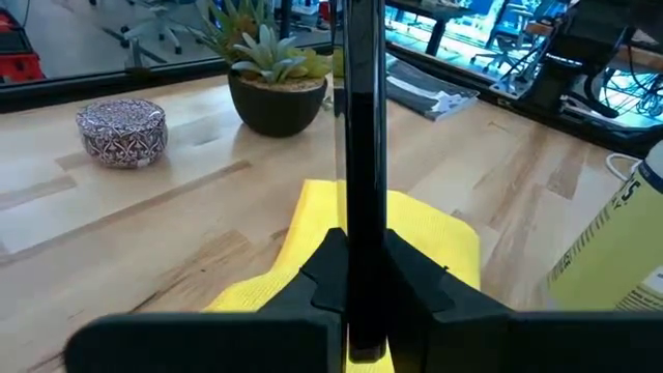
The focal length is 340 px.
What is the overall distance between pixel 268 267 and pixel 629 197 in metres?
0.236

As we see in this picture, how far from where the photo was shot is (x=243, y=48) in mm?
312

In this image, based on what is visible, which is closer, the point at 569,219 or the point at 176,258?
the point at 176,258

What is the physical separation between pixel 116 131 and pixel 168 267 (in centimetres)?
12.8

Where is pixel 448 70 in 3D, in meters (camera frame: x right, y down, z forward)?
(0.231, -0.241, 0.678)

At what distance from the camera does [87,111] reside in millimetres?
281

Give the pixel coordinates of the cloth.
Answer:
(414, 233)

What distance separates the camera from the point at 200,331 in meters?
0.035

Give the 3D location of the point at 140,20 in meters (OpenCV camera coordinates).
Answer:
(-1.188, -1.038, 2.032)

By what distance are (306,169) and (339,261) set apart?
0.261 m

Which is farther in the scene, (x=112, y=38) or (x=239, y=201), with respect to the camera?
(x=112, y=38)

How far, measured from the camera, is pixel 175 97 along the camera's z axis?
1.331 ft

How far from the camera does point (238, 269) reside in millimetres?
224

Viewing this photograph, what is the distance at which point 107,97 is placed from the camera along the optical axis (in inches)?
14.72

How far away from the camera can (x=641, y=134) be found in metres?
0.546

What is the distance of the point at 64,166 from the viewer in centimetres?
27.9

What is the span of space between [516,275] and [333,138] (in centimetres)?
23.7

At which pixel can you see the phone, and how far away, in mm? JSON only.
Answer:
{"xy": [358, 155], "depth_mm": 88}

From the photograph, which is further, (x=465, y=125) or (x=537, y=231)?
(x=465, y=125)
